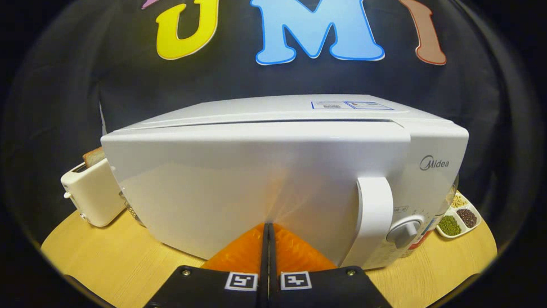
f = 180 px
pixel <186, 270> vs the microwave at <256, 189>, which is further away the microwave at <256, 189>
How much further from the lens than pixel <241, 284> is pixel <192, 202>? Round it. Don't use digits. nine centimetres
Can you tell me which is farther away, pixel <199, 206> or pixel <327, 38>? pixel <327, 38>
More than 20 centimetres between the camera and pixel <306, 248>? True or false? false
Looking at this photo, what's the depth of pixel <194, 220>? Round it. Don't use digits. seventeen centimetres
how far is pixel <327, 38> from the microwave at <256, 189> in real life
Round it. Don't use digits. forty-nine centimetres
